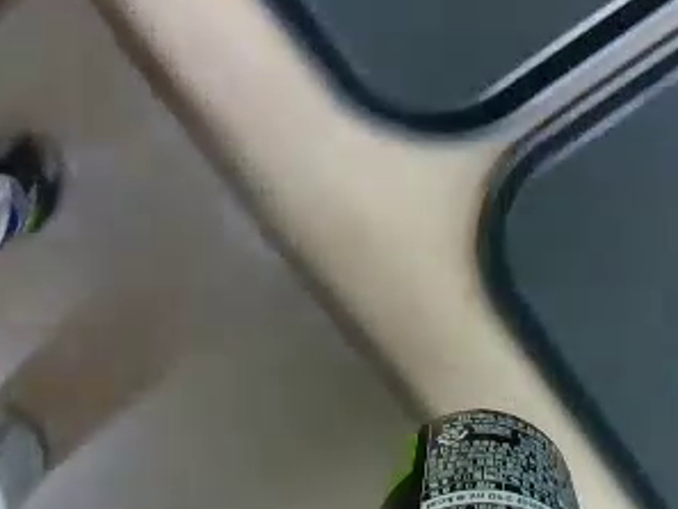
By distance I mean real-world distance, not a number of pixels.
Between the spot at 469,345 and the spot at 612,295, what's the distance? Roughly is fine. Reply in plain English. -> roughly 7 cm
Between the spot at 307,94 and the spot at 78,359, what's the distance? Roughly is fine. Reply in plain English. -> roughly 17 cm
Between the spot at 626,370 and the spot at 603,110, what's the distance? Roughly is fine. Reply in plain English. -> roughly 13 cm
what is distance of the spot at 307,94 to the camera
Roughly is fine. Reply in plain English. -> I'd estimate 36 cm.
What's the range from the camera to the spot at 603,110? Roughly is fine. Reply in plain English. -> Roughly 35 cm from the viewpoint.
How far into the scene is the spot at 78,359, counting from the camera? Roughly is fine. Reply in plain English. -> Depth: 40 cm.
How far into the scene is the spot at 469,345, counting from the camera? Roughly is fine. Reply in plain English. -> Looks like 38 cm.
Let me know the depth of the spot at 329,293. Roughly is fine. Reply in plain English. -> Approximately 38 cm.
